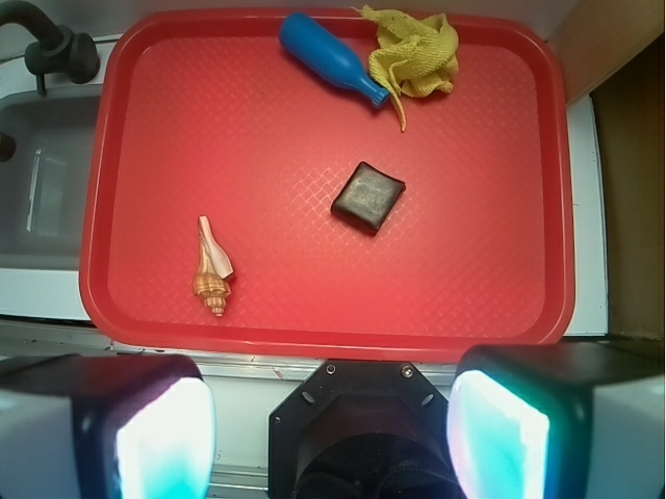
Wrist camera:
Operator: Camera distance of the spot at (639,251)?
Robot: 0.25 m
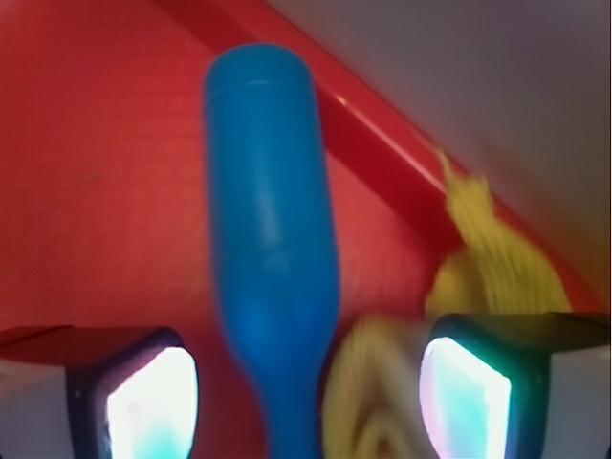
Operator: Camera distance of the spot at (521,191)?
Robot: 0.11 m
